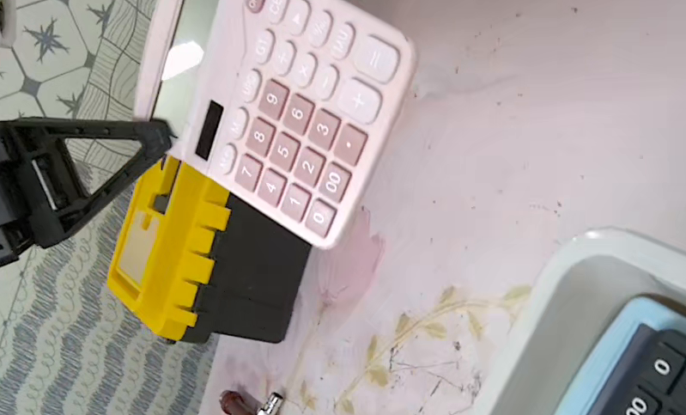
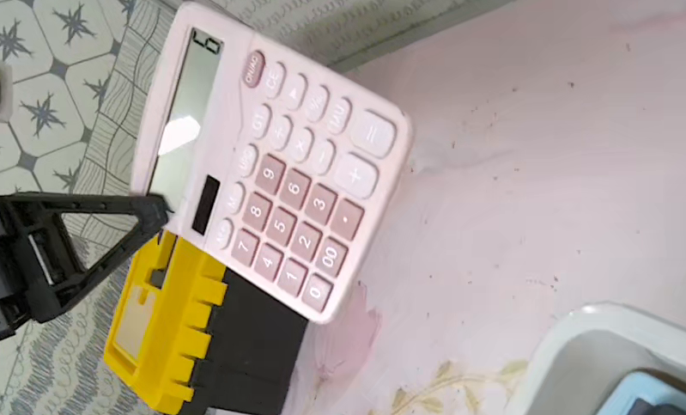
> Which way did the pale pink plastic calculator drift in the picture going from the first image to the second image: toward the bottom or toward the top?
toward the bottom
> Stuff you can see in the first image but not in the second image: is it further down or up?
down
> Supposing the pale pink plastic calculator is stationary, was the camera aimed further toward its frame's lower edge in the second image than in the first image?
no
